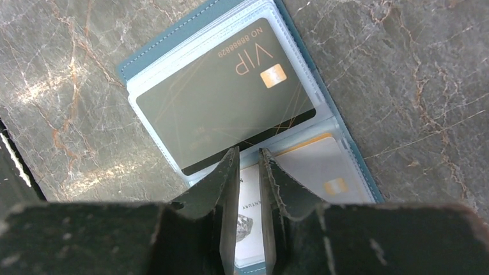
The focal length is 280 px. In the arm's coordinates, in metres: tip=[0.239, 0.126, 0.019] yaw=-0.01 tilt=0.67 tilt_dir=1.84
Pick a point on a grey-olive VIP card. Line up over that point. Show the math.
Grey-olive VIP card: at (221, 96)
Where the gripper would land: (249, 152)
Offset right in the picture ≈ -0.014 m
Offset up in the picture ≈ 0.031 m
Picture right, in the arm's axes = (cos(yaw), sin(yaw)) = (cos(-0.01), sin(-0.01)) = (1.000, -0.010)
Picture up, in the arm's axes = (-sin(yaw), cos(yaw)) = (0.010, 1.000)
Move = offset right * picture right + offset up * picture up = -0.014 * (1.000, -0.010) + 0.031 * (0.010, 1.000) = (-0.014, 0.031) m
Target = tip + move = (0.239, 0.126) + (-0.014, 0.031) = (0.225, 0.157) m
Distance to move = sqrt((-0.014)^2 + 0.031^2) = 0.034 m
Lined up to begin with (within 0.02 m)? 0.034 >= 0.02, so no
